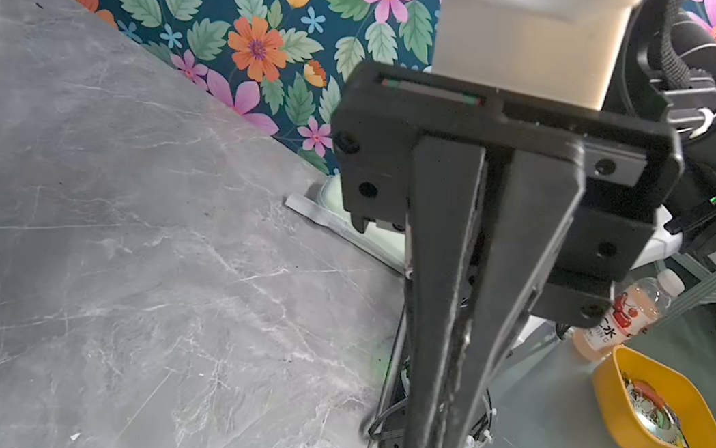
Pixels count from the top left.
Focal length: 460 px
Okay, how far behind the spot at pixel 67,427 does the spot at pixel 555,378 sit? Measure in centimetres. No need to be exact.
29

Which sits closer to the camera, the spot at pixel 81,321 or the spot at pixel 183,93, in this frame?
spot at pixel 81,321

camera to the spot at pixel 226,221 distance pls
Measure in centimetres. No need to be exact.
58

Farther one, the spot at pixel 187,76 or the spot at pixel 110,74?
spot at pixel 187,76

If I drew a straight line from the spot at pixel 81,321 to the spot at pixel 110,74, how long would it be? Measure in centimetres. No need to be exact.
33

